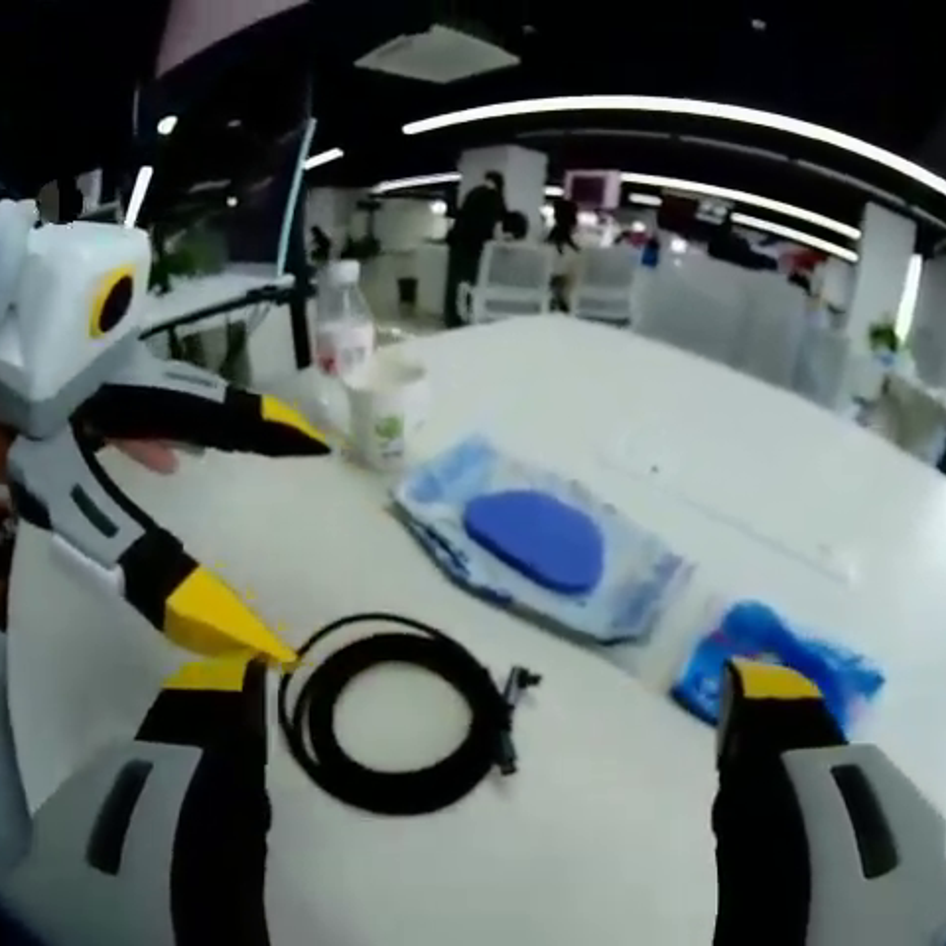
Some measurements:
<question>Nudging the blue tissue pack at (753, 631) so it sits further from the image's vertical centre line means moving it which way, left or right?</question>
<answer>right</answer>
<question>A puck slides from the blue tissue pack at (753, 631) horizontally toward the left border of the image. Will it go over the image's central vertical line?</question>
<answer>yes</answer>
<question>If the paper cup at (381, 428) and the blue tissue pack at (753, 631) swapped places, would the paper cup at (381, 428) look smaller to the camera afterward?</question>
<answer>no</answer>
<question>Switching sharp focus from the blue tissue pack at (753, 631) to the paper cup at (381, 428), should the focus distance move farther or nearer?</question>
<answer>farther</answer>
